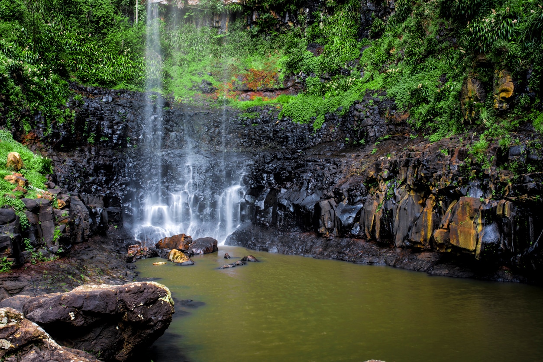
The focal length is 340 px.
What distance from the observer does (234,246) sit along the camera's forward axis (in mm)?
17609

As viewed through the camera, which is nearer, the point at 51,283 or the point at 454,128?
the point at 51,283

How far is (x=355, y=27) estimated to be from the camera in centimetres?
2855

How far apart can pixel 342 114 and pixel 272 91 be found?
8417 mm

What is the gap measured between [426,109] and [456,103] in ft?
6.13

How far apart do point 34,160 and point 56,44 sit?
18.2m

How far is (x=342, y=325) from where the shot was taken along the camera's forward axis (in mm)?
7305

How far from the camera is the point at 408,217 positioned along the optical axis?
1295cm

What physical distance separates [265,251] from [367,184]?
5.84 m

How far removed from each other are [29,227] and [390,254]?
12173 millimetres

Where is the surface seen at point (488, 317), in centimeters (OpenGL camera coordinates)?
(493, -311, -763)

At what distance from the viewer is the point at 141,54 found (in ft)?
97.7

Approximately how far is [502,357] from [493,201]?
6.03 meters

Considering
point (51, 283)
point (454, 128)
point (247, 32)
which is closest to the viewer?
point (51, 283)

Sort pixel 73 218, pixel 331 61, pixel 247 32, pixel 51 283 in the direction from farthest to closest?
1. pixel 247 32
2. pixel 331 61
3. pixel 73 218
4. pixel 51 283

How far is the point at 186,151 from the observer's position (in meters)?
23.7

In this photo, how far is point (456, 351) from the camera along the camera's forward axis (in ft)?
19.8

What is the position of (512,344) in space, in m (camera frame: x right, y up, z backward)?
(4.54, -3.08, -6.32)

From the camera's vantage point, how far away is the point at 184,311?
805 centimetres

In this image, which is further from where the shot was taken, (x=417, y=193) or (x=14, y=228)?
(x=417, y=193)

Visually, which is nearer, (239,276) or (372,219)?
(239,276)

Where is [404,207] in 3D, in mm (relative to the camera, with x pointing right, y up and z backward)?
(5229, -1054, -13172)

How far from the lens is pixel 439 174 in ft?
40.1
